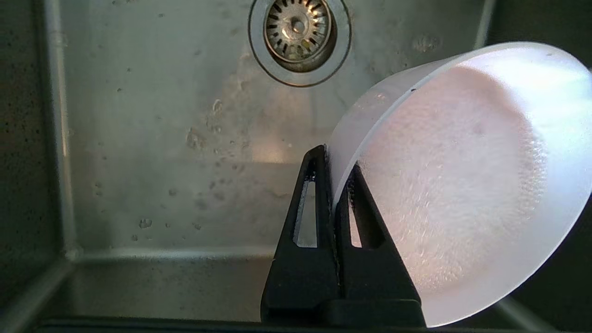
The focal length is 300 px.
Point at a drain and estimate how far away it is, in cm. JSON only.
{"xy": [301, 46], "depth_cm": 32.8}
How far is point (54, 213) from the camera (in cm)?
30.5
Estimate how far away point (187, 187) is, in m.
0.340
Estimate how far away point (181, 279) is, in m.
0.323
